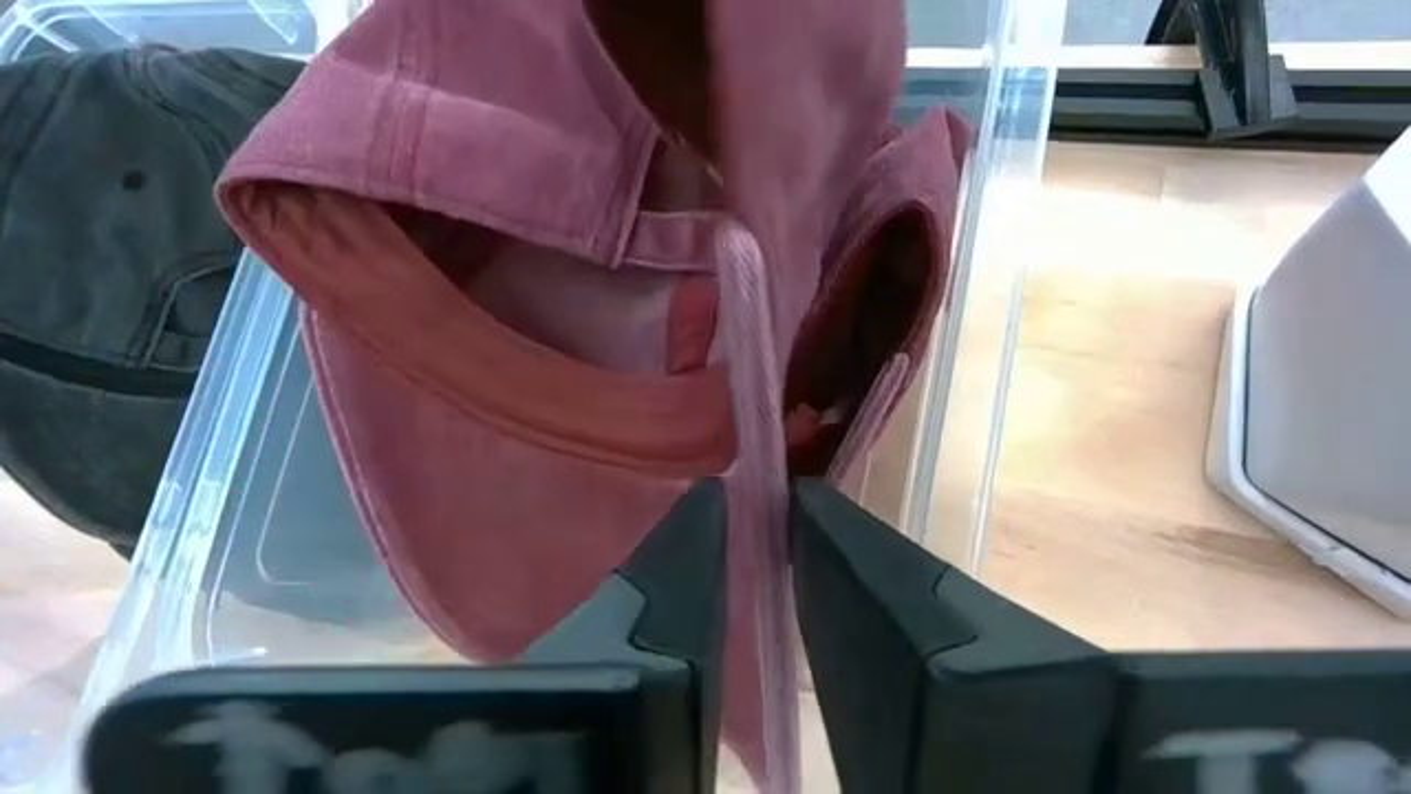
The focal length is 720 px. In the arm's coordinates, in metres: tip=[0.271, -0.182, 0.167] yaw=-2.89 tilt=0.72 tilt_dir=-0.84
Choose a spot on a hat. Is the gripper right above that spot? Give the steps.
Hat: pixel (124, 122)
Going straight down, the gripper lands at: (906, 559)
Offset right in the picture ≈ -0.269 m
Offset up in the picture ≈ 0.163 m
Picture right, in the arm's axes = (cos(yaw), sin(yaw)) = (cos(-2.89), sin(-2.89)) = (-0.969, -0.249)
Picture up, in the arm's axes = (-sin(yaw), cos(yaw)) = (0.249, -0.969)
Move = offset right × picture right + offset up × picture up = -0.269 × (-0.969, -0.249) + 0.163 × (0.249, -0.969) = (0.301, -0.091) m
Goal = tip + move = (0.271, -0.182) + (0.301, -0.091) = (0.572, -0.273) m
Distance to move = √(0.301² + (-0.091)²) = 0.314 m
Lined up (within 0.02 m)? 0.314 ≥ 0.02, so no
